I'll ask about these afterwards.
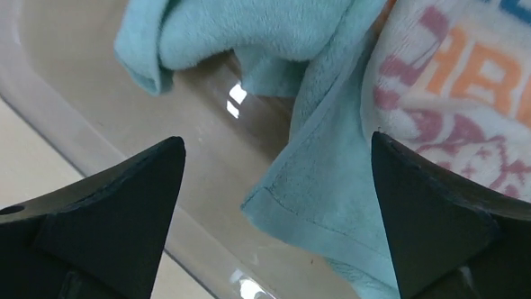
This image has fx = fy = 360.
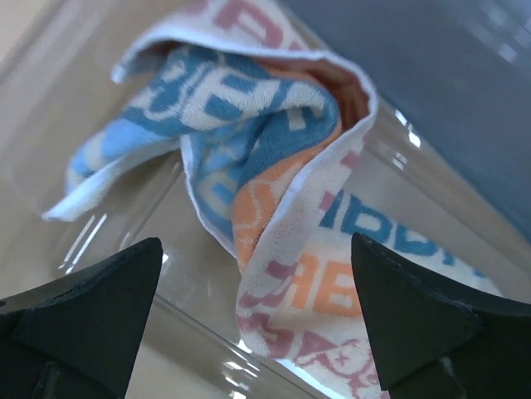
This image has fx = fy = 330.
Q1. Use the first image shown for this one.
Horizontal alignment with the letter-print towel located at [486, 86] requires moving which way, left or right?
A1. right

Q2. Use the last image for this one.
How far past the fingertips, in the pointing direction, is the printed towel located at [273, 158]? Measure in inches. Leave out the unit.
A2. 2

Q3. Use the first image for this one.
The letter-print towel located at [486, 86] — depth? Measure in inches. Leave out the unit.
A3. 8

